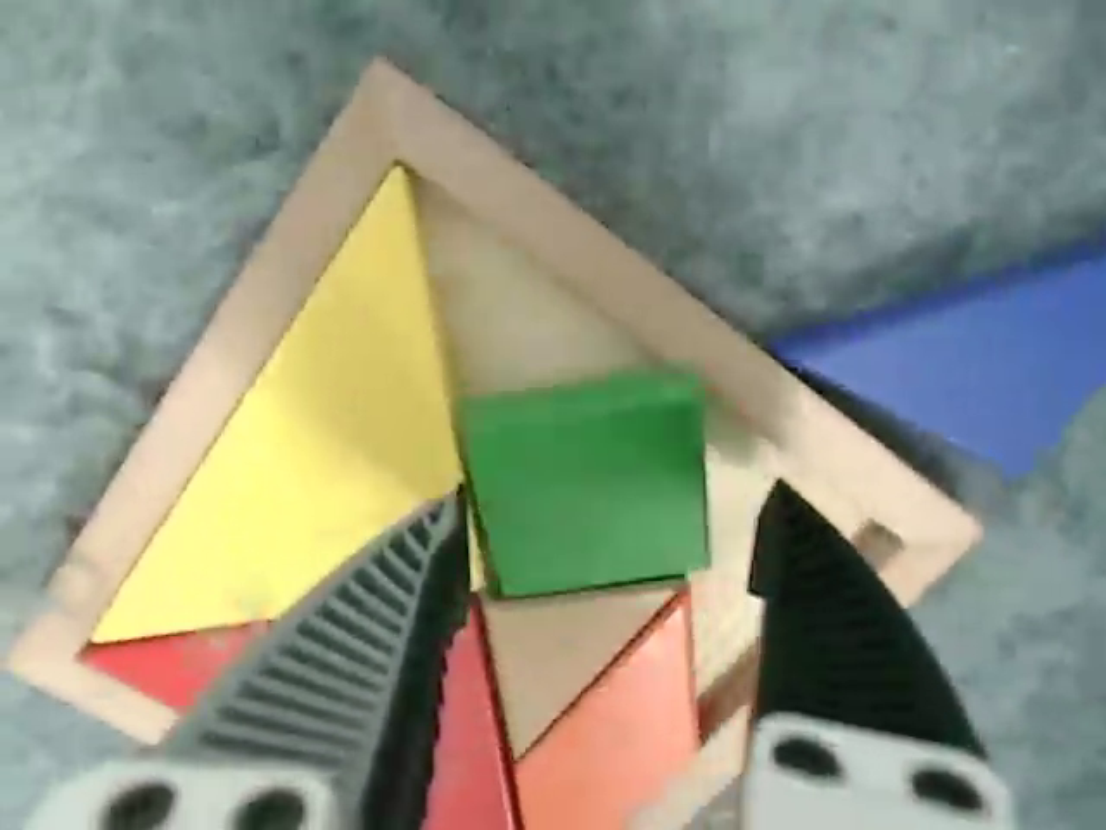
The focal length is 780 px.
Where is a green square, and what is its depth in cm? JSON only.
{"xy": [588, 486], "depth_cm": 11.7}
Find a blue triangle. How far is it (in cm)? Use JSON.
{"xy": [985, 355], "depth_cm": 10.8}
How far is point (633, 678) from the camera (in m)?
0.132
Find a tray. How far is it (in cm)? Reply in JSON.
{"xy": [553, 234], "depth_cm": 10.3}
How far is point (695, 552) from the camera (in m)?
0.122
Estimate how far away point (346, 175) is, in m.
0.099
